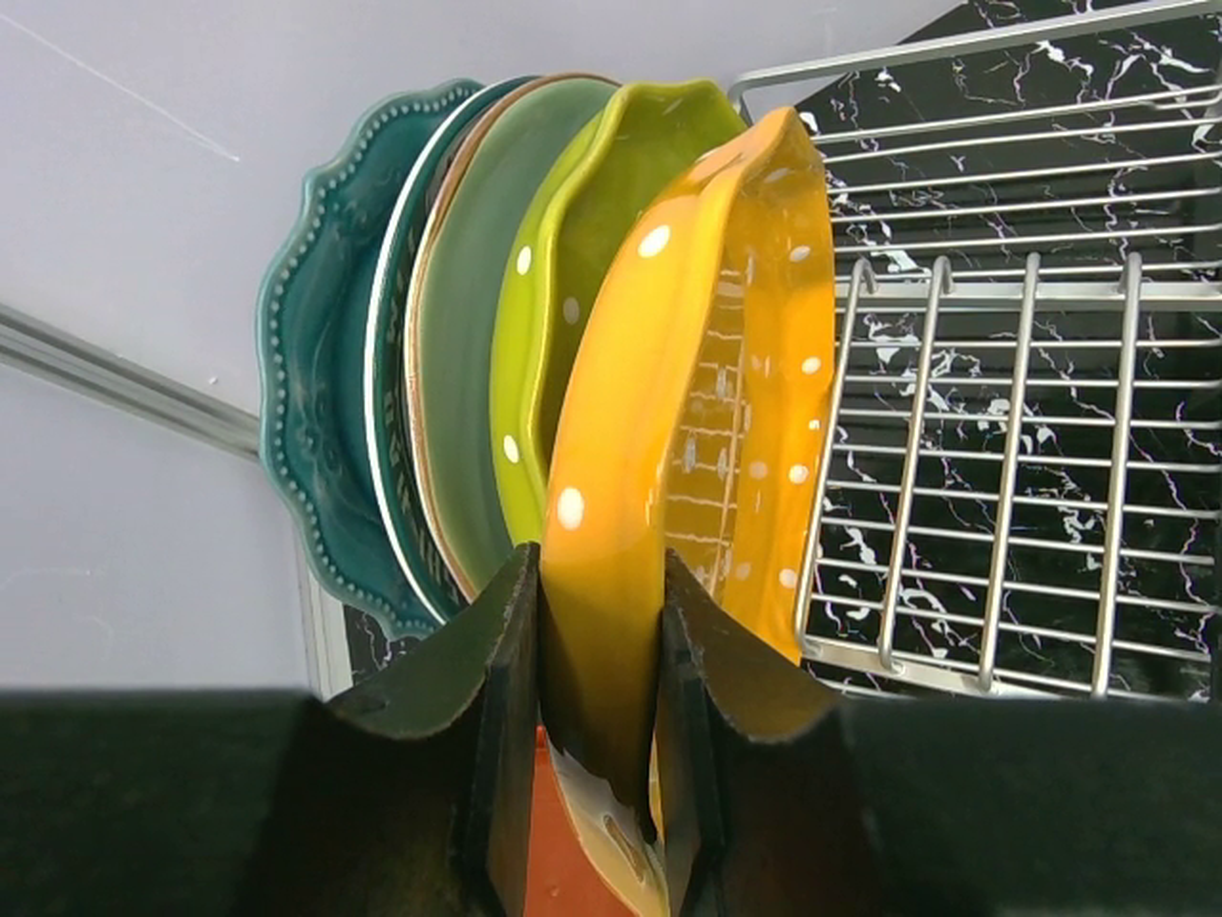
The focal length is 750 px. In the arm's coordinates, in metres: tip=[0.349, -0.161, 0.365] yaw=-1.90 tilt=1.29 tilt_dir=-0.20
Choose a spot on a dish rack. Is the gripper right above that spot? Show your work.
Dish rack: pixel (1020, 488)
Spot straight below the gripper: (604, 562)
Offset right in the image ≈ 0.110 m
Offset up in the image ≈ 0.119 m
Image right, in the arm's axes = (cos(yaw), sin(yaw)) = (cos(-1.90), sin(-1.90)) = (-0.323, -0.946)
Image up, in the arm's axes = (-sin(yaw), cos(yaw)) = (0.946, -0.323)
Move = offset right × image right + offset up × image up = 0.110 × (-0.323, -0.946) + 0.119 × (0.946, -0.323) = (0.077, -0.142) m
New position = tip + move = (0.349, -0.161) + (0.077, -0.142) = (0.426, -0.303) m
Length of the move = √(0.077² + (-0.142)²) = 0.162 m
Lined up (within 0.02 m)? 0.162 ≥ 0.02, so no
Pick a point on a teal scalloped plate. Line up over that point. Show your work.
Teal scalloped plate: pixel (319, 276)
Spot straight below the gripper: (604, 562)
Offset right in the image ≈ -0.088 m
Offset up in the image ≈ 0.090 m
Image right, in the arm's axes = (cos(yaw), sin(yaw)) = (cos(-1.90), sin(-1.90)) = (-0.323, -0.946)
Image up, in the arm's axes = (-sin(yaw), cos(yaw)) = (0.946, -0.323)
Move = offset right × image right + offset up × image up = -0.088 × (-0.323, -0.946) + 0.090 × (0.946, -0.323) = (0.114, 0.054) m
New position = tip + move = (0.349, -0.161) + (0.114, 0.054) = (0.463, -0.107) m
Length of the move = √(0.114² + 0.054²) = 0.126 m
Lined up already (within 0.02 m)? 0.126 ≥ 0.02, so no
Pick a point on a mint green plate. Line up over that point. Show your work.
Mint green plate: pixel (468, 234)
Spot straight below the gripper: (604, 562)
Offset right in the image ≈ -0.034 m
Offset up in the image ≈ 0.085 m
Image right, in the arm's axes = (cos(yaw), sin(yaw)) = (cos(-1.90), sin(-1.90)) = (-0.323, -0.946)
Image up, in the arm's axes = (-sin(yaw), cos(yaw)) = (0.946, -0.323)
Move = offset right × image right + offset up × image up = -0.034 × (-0.323, -0.946) + 0.085 × (0.946, -0.323) = (0.091, 0.005) m
New position = tip + move = (0.349, -0.161) + (0.091, 0.005) = (0.440, -0.156) m
Length of the move = √(0.091² + 0.005²) = 0.091 m
Lined up already (within 0.02 m)? 0.091 ≥ 0.02, so no
